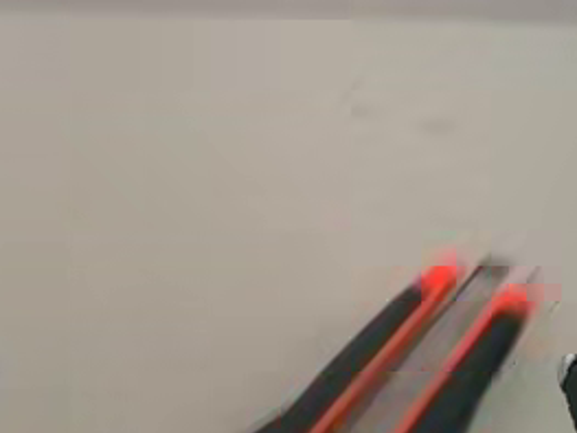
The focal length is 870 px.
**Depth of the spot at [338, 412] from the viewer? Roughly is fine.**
17cm.

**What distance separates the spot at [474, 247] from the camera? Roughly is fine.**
23cm.

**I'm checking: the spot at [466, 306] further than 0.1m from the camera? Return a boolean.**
True

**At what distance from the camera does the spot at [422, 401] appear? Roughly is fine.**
17cm.

